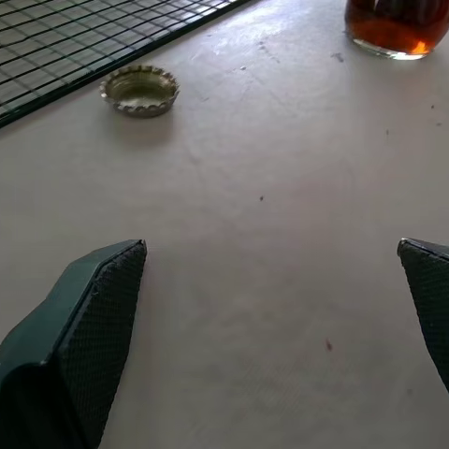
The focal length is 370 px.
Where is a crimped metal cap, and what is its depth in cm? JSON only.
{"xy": [139, 91], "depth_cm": 15.4}
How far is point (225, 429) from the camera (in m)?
0.080
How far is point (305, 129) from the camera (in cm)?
15.0
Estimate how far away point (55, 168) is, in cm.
12.2
